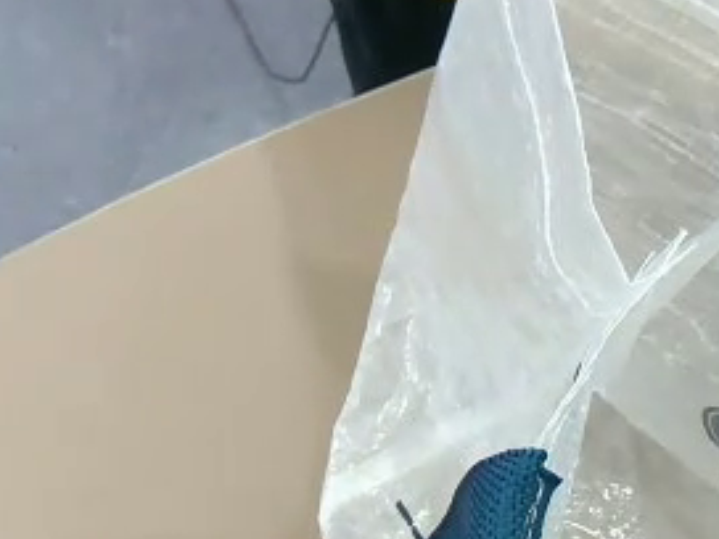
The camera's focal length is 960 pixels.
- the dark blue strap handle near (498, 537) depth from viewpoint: 13.4 cm.
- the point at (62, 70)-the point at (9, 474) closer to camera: The point at (9, 474).
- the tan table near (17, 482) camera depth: 42.8 cm.
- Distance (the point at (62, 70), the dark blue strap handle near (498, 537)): 149.1 cm.
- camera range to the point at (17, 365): 44.8 cm.
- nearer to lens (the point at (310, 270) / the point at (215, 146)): The point at (310, 270).
